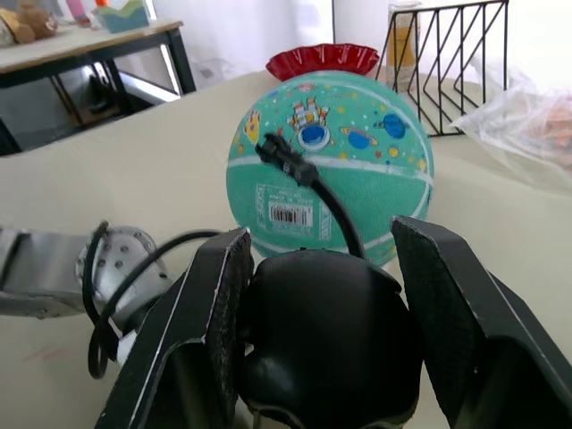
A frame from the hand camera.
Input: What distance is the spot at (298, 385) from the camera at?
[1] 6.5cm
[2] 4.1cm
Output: 1
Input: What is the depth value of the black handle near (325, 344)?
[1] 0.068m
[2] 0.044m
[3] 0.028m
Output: 1
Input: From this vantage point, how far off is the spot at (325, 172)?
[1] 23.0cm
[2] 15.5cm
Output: 1
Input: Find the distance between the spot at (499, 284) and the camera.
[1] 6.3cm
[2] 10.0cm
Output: 1
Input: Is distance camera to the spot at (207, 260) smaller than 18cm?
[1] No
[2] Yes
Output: 2
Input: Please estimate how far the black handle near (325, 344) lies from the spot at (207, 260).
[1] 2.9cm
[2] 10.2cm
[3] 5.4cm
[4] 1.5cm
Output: 1
